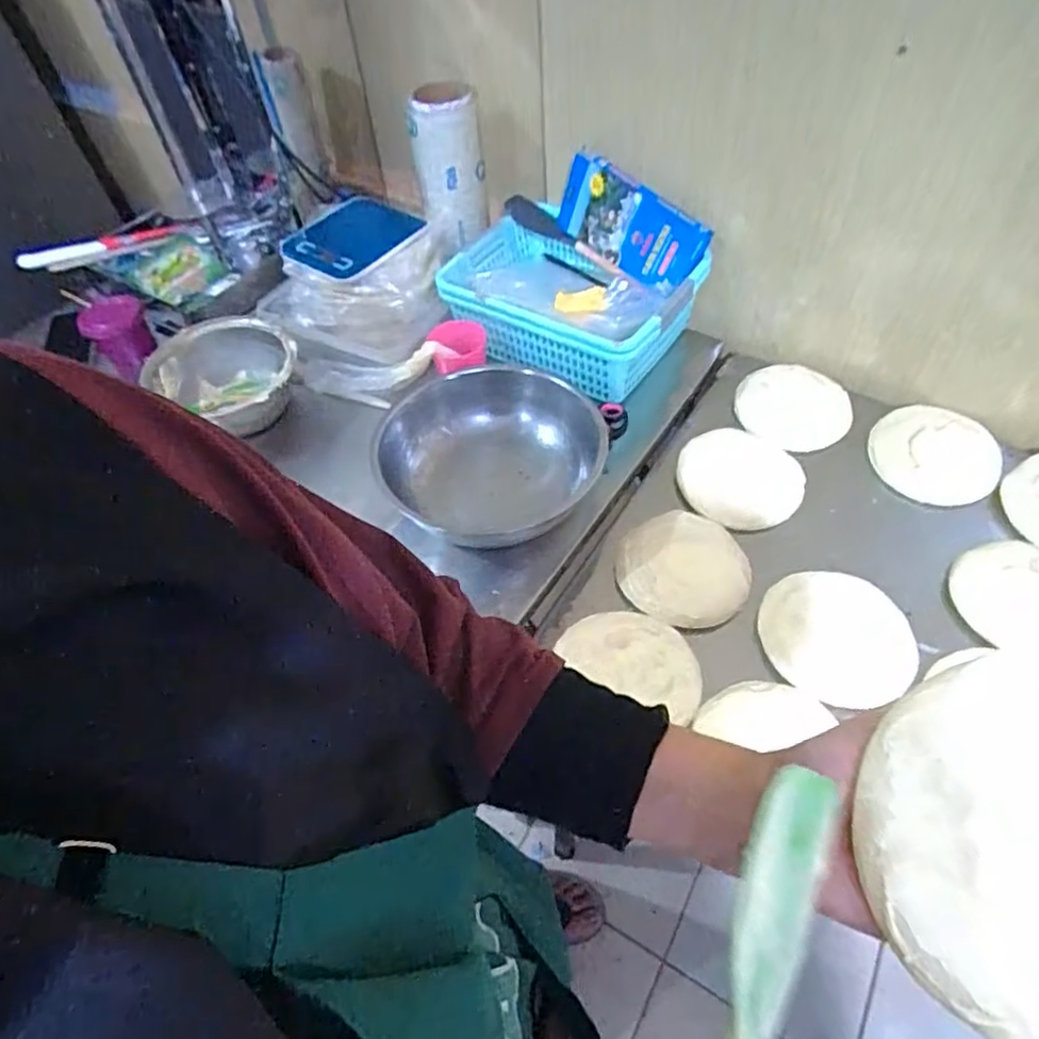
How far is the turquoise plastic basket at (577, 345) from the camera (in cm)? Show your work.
Edge pixels: (436, 280), (689, 323)
True span ≈ 35.2 cm
Apparent span = √((689 - 436)² + (323 - 280)²) = 257 px
Focal length ≈ 660 px
Distance from the camera = focal length × true span / apparent span = 660 × 35.2 / 257 = 90.4 cm
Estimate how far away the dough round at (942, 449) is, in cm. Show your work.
Edge pixels: (867, 455), (1002, 455)
True span ≈ 16.5 cm
Apparent span = 1002 - 867 = 135 px
Distance from the camera = focal length × true span / apparent span = 660 × 16.5 / 135 = 80.7 cm
